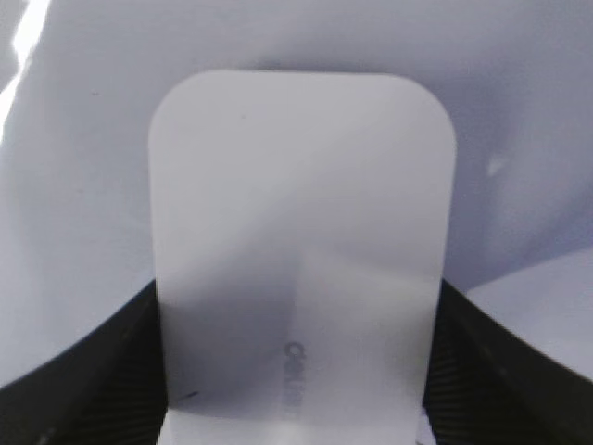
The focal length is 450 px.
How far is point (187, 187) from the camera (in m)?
0.094
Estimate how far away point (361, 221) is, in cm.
9.4
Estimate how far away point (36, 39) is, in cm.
12.2
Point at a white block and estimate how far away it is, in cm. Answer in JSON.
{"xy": [301, 251], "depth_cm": 9.6}
